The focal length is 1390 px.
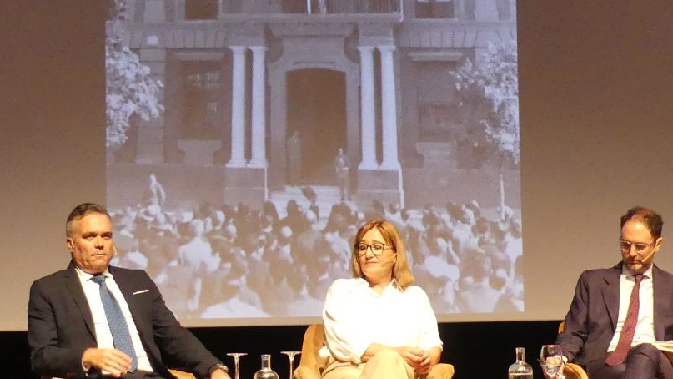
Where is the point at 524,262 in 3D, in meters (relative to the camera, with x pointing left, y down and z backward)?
(-0.88, 0.34, -6.53)

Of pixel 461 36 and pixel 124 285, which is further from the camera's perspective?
pixel 461 36

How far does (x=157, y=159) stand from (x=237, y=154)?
1.18ft

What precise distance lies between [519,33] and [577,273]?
3.82 feet

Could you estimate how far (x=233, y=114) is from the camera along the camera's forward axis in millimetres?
6325

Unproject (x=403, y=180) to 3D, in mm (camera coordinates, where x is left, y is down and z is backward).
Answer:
(-308, -41, -6378)

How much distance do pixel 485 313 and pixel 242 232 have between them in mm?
1189

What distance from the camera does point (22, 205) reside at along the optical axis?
20.6 ft

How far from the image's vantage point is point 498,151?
6.46 metres

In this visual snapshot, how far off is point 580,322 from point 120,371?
185 centimetres

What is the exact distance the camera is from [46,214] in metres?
6.31

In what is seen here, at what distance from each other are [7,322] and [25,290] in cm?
16

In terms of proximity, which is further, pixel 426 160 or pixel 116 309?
pixel 426 160

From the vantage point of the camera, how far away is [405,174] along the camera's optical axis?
6.38 metres

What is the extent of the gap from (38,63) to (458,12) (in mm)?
1933

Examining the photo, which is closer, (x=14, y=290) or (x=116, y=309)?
(x=116, y=309)

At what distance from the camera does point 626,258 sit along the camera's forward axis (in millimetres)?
5418

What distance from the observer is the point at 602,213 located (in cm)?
659

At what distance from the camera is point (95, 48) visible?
633 centimetres

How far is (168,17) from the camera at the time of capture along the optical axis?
634 cm

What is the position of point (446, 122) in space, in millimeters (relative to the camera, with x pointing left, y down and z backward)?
(-512, -312, -6424)
